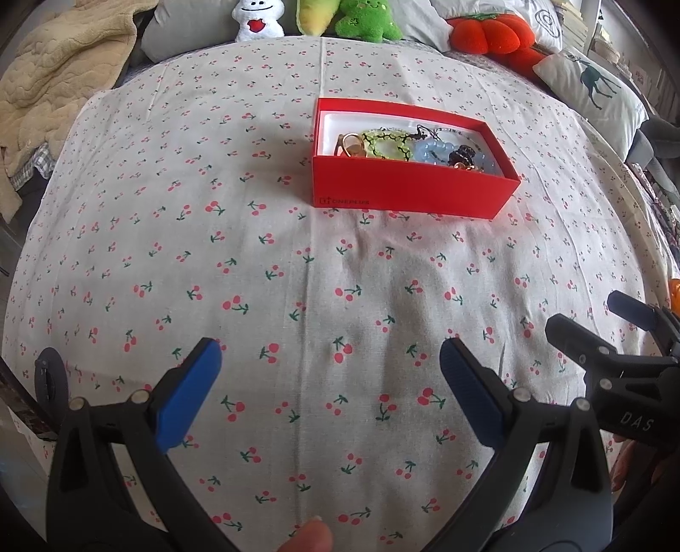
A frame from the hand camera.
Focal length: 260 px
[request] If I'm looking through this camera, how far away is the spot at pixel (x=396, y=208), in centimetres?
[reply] 21.2
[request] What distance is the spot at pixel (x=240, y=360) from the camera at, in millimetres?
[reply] 149
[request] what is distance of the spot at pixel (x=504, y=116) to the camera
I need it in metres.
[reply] 0.323
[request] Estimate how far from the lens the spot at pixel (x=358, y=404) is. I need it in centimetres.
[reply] 13.8
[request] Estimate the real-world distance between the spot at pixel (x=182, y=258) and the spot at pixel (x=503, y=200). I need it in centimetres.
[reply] 27.8
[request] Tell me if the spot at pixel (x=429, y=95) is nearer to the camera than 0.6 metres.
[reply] yes
